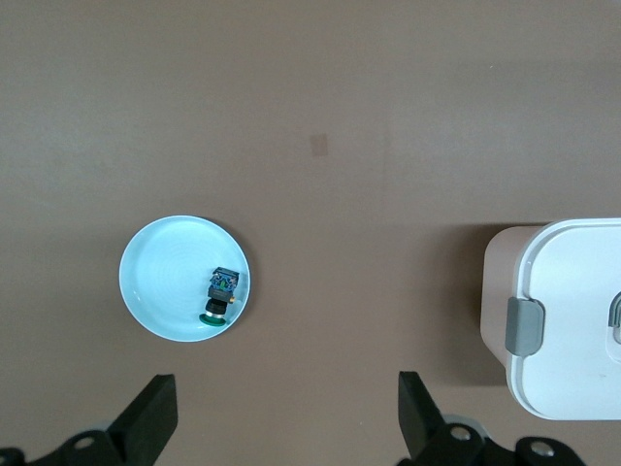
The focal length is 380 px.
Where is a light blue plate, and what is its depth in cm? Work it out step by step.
Position in the image: (171, 257)
Opposite edges: (119, 278), (249, 278)
Span in pixels = 249 - 119 = 130 px
Real span ≈ 18.4 cm
Depth = focal length · real span / span in pixels = 380 · 18.4 / 130 = 53.8 cm
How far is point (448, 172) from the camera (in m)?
0.538
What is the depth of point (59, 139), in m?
0.518
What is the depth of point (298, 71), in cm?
51.4
